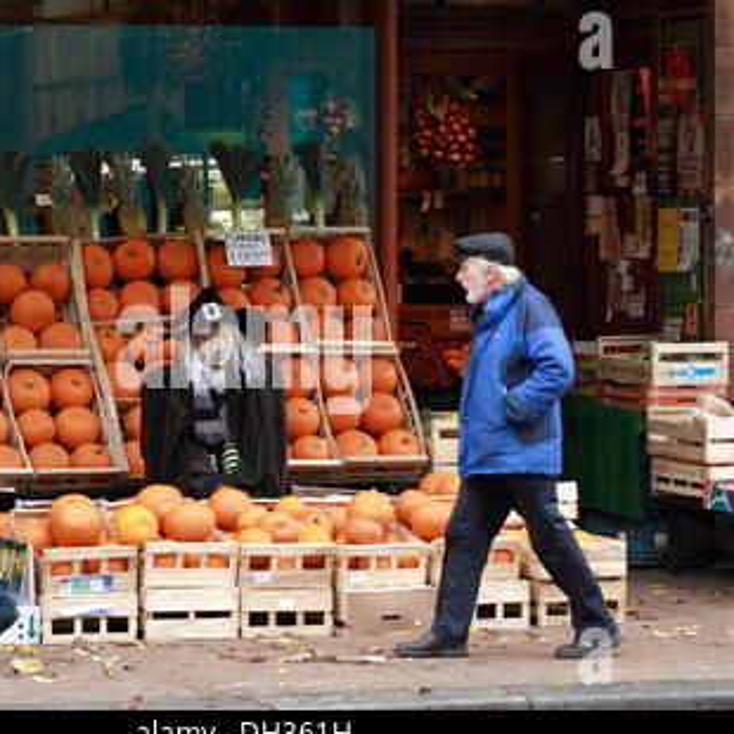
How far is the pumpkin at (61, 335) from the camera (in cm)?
1280.5
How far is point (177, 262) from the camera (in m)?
13.141
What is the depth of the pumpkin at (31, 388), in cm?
1257.0
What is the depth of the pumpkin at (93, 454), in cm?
1239.8
